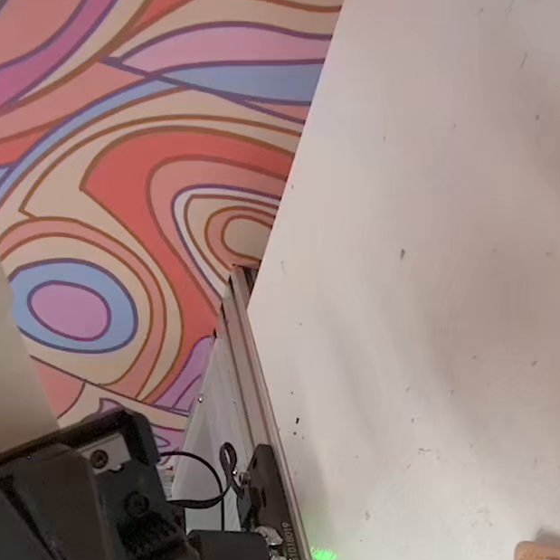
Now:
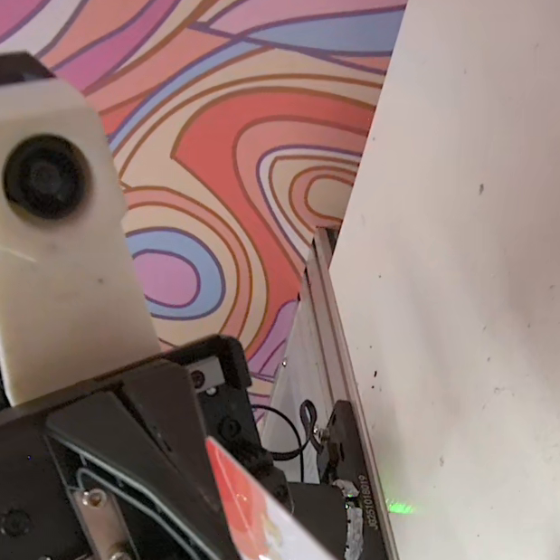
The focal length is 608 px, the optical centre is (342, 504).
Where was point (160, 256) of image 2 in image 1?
[66, 288]
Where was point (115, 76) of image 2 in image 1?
[19, 103]
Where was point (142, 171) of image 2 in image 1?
[48, 201]
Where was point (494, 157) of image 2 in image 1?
[415, 225]
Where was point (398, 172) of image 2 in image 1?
[318, 223]
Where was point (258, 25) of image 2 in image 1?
[173, 66]
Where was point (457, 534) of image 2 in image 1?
out of view
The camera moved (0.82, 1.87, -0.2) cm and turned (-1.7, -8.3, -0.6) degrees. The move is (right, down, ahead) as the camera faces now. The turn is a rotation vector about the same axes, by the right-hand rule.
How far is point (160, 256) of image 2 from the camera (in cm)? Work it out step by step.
Match in image 1: (66, 288)
Lens distortion: small, but non-square pixels can throw off triangulation
Depth by eye ≈ 60.1 cm
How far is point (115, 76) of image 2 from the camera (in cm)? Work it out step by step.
Match in image 1: (19, 103)
Lens distortion: small, but non-square pixels can throw off triangulation
Depth by eye ≈ 48.3 cm
